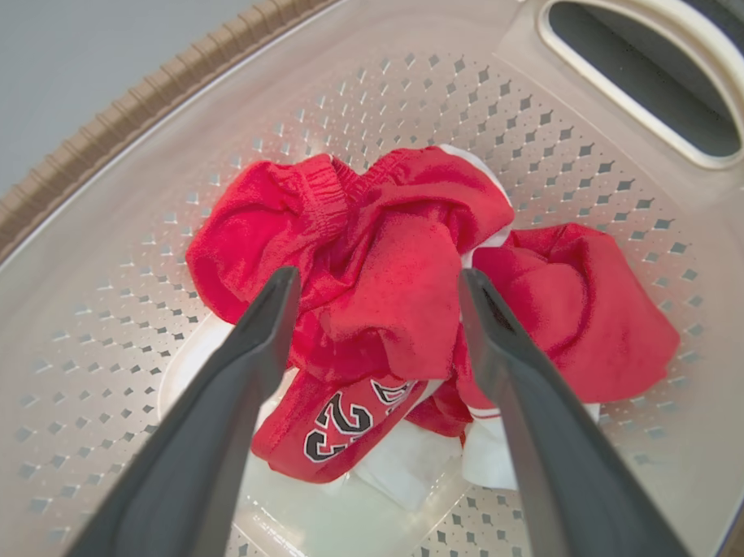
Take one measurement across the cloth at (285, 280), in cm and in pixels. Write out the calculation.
Real size: about 12.4 cm
Edge pixels: (191, 244), (454, 346)
Size in pixels = sqrt((454 - 191)^2 + (346 - 244)^2) = 282 px
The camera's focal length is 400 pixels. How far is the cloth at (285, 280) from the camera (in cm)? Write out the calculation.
Depth = focal length * real size / size in pixels = 400 * 12.4 / 282 = 17.6 cm
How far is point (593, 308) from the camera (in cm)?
18.0
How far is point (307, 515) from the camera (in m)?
0.236
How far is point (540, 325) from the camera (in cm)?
17.5
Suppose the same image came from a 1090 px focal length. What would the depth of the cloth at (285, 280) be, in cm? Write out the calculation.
Depth = focal length * real size / size in pixels = 1090 * 12.4 / 282 = 47.9 cm
